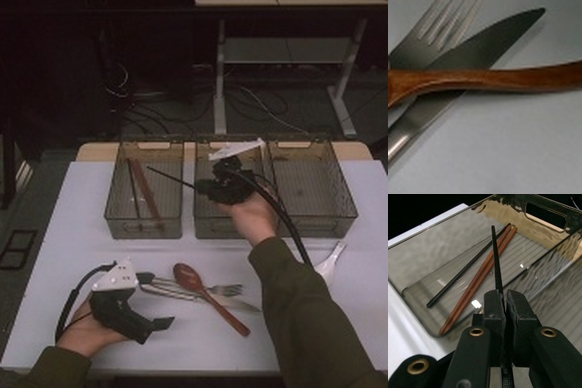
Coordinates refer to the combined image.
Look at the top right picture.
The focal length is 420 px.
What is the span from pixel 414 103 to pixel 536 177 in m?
0.06

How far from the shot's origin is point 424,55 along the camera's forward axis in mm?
197

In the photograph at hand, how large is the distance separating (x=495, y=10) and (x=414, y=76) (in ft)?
0.33

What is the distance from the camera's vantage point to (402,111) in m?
0.17

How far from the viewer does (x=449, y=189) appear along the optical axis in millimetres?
153

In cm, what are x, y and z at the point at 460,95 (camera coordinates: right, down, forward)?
(-1.1, 0.0, 18.6)

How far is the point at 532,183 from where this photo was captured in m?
0.17

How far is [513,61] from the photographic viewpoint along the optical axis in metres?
0.22

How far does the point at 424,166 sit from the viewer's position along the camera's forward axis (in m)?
0.16

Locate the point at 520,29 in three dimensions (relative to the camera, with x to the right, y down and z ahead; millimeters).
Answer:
(16, -33, 227)

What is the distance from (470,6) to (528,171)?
0.368ft

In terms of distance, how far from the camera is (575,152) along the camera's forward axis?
0.613ft

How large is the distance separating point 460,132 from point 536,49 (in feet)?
0.26

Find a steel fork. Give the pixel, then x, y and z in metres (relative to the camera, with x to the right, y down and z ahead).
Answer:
(427, 27), at (-0.030, -0.036, 0.221)

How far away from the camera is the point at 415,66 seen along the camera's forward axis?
18.9 centimetres
